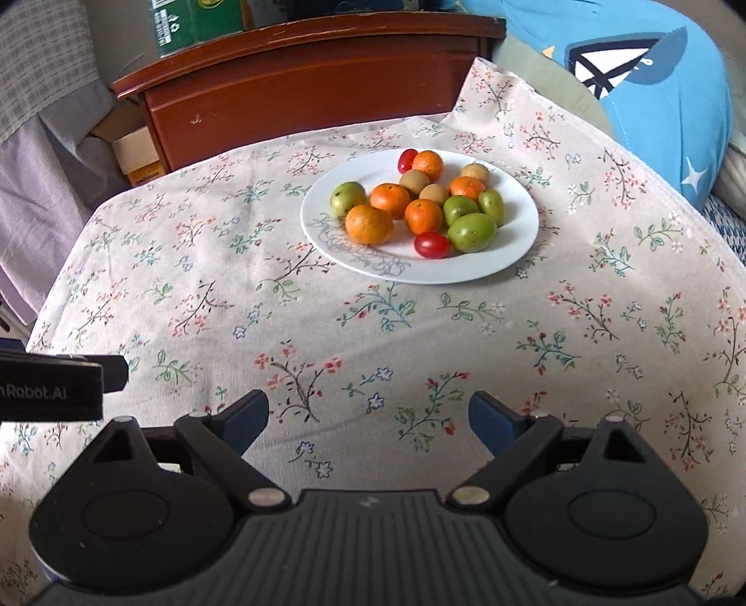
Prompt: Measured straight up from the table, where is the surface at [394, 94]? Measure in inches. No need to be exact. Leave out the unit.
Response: 2

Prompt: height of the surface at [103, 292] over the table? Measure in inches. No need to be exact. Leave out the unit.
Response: 0

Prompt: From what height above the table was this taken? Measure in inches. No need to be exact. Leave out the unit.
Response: 7

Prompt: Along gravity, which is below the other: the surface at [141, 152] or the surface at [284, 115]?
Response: surface at [141, 152]

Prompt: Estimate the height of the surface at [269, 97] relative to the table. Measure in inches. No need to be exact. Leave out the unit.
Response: 3

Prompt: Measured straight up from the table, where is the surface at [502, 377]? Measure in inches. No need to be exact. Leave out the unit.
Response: 0

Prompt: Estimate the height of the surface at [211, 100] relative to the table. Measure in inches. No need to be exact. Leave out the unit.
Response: 4

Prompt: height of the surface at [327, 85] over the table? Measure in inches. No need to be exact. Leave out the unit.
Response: 3

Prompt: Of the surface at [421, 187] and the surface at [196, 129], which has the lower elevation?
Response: surface at [421, 187]

